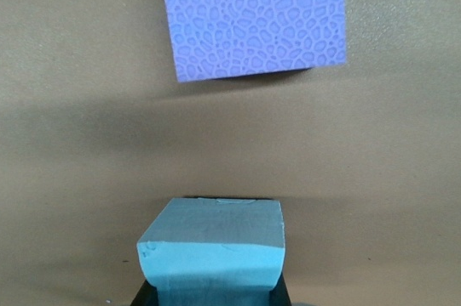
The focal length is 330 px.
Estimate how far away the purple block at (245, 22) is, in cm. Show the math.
Real size: about 5.2 cm
Edge pixels: (168, 25), (344, 19)
Size in the image = sqrt((344 - 168)^2 + (25 - 19)^2) = 176 px
Depth = focal length * real size / size in the image = 330 * 5.2 / 176 = 9.8 cm
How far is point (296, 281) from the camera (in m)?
0.196
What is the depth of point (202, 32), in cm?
9.9
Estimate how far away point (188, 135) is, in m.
0.173
